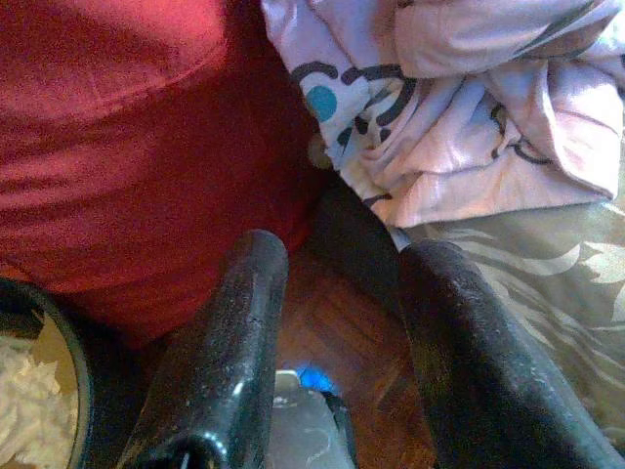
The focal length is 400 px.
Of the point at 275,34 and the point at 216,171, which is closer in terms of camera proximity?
the point at 275,34

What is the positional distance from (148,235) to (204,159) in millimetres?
93

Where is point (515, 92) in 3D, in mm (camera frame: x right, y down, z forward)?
(135, -95, 262)

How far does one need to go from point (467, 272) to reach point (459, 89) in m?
0.23

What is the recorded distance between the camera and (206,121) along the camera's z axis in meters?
0.32

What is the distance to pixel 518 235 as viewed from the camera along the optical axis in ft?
1.04

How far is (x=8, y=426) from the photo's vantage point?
437 millimetres

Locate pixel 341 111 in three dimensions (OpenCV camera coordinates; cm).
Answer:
(2.0, -8.9, 28.8)

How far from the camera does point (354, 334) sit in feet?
2.13

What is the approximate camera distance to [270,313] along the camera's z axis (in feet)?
0.23

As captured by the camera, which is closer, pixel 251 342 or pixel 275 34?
pixel 251 342

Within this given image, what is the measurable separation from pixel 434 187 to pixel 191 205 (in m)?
0.23

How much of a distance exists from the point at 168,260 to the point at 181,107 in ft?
0.64

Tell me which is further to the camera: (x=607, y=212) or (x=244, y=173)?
(x=244, y=173)

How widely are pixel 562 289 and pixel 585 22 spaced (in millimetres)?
213

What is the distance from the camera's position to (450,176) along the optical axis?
0.29 metres

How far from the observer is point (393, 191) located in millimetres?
323

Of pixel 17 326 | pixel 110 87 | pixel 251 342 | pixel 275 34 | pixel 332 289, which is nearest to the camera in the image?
pixel 251 342

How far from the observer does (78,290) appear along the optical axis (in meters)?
0.37

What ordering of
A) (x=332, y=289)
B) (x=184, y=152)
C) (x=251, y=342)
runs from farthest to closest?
(x=332, y=289)
(x=184, y=152)
(x=251, y=342)

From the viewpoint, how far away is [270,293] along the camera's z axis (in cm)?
7.5

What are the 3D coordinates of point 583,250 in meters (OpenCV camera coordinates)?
(0.208, 0.014, 0.301)

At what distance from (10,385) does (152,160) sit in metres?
0.36
